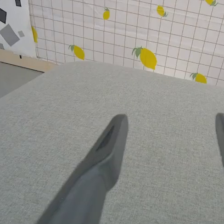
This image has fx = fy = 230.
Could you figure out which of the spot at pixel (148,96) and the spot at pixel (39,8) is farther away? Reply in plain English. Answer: I think the spot at pixel (39,8).
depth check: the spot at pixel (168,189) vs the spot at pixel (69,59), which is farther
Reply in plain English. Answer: Probably the spot at pixel (69,59).
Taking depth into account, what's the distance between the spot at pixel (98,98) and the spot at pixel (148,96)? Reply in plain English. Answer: I'd say 0.089m.
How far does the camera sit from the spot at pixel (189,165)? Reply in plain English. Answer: 0.271m, roughly.
